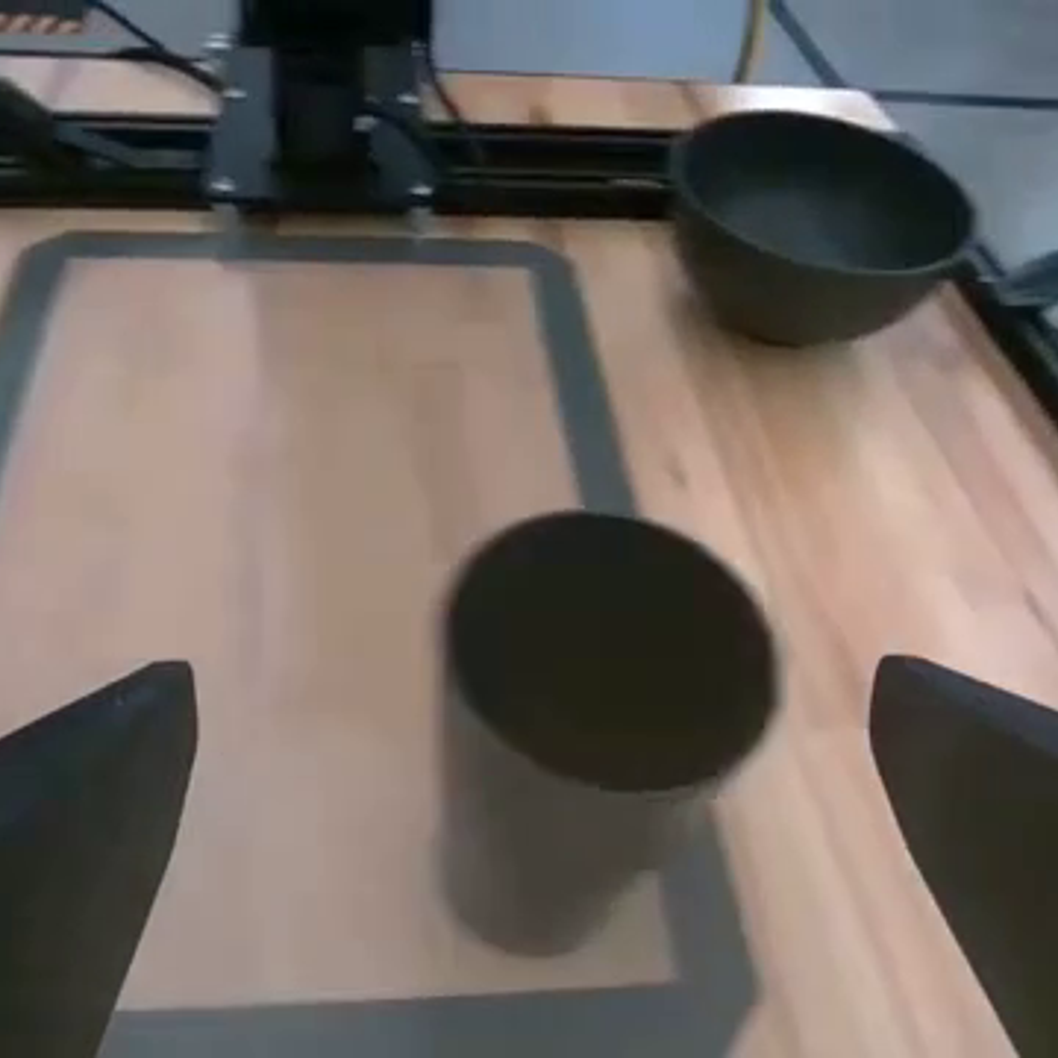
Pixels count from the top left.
Would you mind estimating how wide the black bowl is? Use centimeters. Format: JSON
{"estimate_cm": 14.5}
Depth reading at the table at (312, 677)? Use centimeters. Format: JSON
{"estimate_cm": 34.8}
